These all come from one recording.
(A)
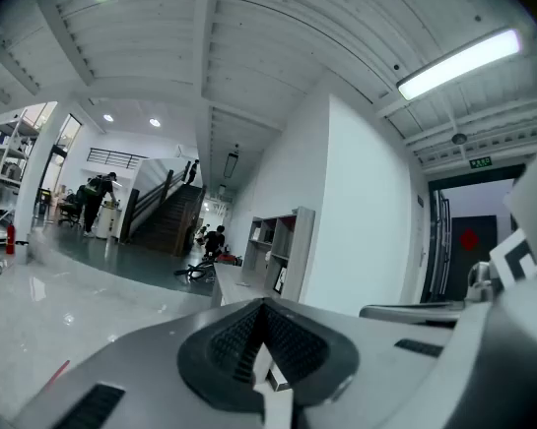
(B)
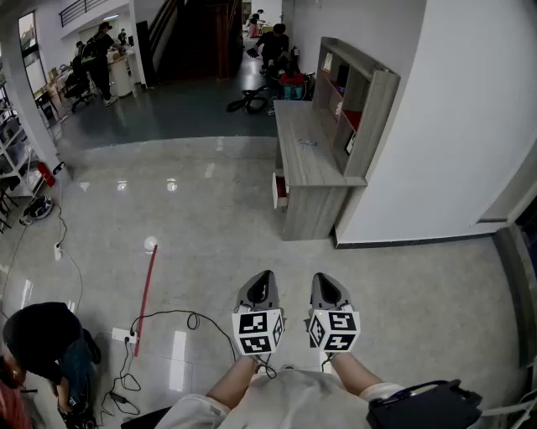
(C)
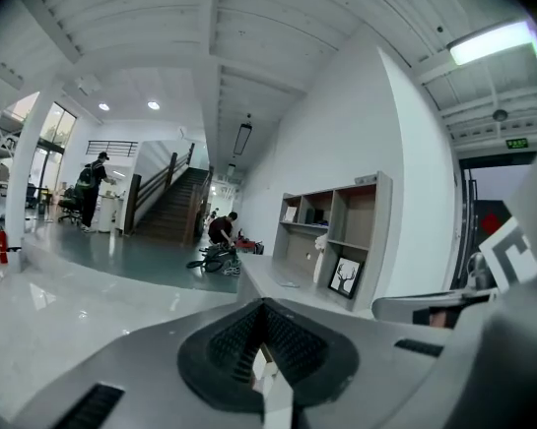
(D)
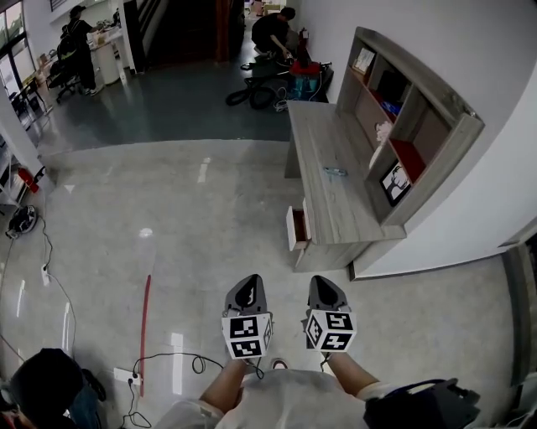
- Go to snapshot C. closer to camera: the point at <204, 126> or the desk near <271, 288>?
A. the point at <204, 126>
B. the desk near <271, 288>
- B
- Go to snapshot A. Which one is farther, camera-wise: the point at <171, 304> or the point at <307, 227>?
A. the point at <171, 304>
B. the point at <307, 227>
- A
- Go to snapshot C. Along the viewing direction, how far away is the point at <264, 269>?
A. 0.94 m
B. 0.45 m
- A
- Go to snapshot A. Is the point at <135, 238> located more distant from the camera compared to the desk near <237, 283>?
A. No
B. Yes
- B
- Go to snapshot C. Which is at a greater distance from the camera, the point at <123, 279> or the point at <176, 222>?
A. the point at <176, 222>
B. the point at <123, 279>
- A
